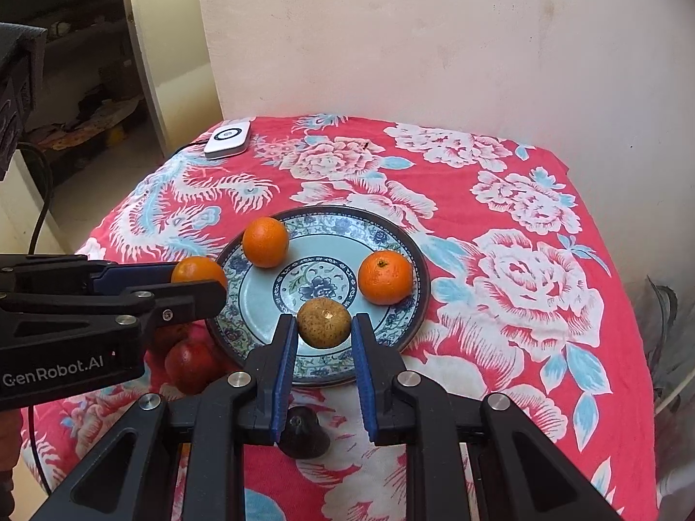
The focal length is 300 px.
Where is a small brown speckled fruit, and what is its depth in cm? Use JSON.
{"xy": [324, 321], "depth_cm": 12.0}
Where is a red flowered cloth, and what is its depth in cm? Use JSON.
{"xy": [531, 317], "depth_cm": 16.4}
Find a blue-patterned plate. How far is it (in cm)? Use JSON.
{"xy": [332, 240], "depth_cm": 23.1}
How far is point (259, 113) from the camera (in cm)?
46.3
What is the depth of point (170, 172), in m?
0.363
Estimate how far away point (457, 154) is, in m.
0.338
